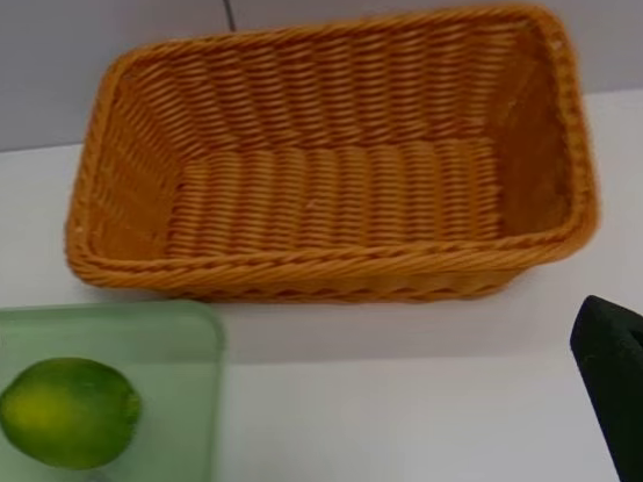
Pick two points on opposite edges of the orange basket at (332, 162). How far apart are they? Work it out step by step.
Actual size ≈ 29.0 cm
Edges: (73, 195), (586, 139)
Apparent size = sqrt((586 - 73)^2 + (195 - 139)^2) = 516 px
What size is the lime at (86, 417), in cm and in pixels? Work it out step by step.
Actual size ≈ 7.7 cm
Edges: (4, 392), (134, 432)
Apparent size = sqrt((134 - 4)^2 + (432 - 392)^2) = 136 px
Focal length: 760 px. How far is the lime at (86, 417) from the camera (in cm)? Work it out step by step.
Distance = focal length * actual size / apparent size = 760 * 7.7 / 136 = 43.0 cm
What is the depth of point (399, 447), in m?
0.43
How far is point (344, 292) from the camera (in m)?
0.47
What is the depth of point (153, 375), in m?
0.49
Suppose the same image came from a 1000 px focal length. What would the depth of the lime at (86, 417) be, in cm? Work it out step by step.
Distance = focal length * actual size / apparent size = 1000 * 7.7 / 136 = 56.6 cm
